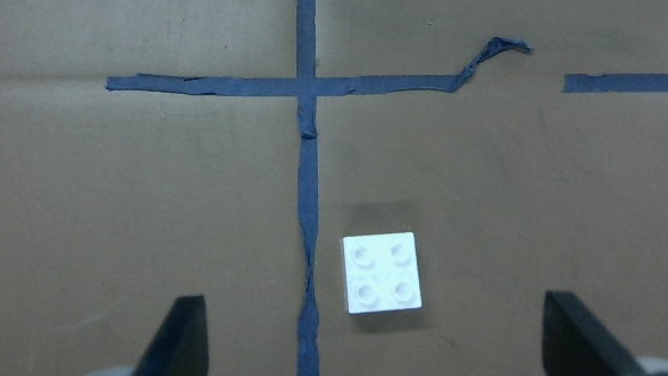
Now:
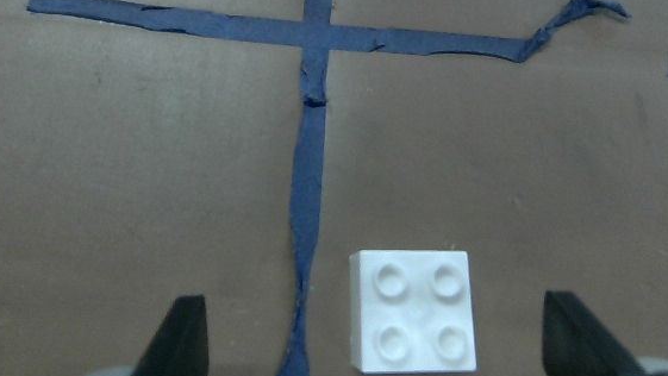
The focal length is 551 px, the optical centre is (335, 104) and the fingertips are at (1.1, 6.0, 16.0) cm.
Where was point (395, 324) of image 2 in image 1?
[367, 282]
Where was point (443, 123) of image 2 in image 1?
[399, 142]
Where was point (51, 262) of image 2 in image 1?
[146, 259]
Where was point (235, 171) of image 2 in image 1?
[259, 189]
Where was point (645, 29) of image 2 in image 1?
[544, 58]
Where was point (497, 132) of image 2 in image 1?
[437, 145]
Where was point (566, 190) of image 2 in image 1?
[486, 182]
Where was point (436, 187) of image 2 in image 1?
[395, 188]
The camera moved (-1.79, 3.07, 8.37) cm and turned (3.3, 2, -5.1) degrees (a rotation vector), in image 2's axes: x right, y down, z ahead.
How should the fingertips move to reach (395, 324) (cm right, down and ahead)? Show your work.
Match in image 1: (367, 282)
Lens distortion: small
With the camera's turn undone = (367, 282) rotated by (-3.3, -2, 5.1) degrees = (331, 319)
Shift in x = 331 − 395 = -64 px
Pixels from centre = 331 − 335 = -4 px
Depth = (focal length × move right − pixels from centre × move ahead) ÷ shift = (551 × (-1.79) − (-4) × 8.37) ÷ (-64) = (-986.29 − (-33.48)) ÷ (-64) = -952.81 ÷ (-64) = 14.9 cm
Right of the camera = (x − centre x) × depth ÷ focal length = (395 − 335) × 14.9 ÷ 551 = 1.6 cm
Down from the camera = (y − centre y) × depth ÷ focal length = (324 − 104) × 14.9 ÷ 551 = 5.9 cm
Offset = (right, down, depth) − fingertips = (1.6, 5.9, 14.9) − (1.1, 6.0, 16.0) = (0.5, -0.1, -1.1) cm
Between the fingers? yes
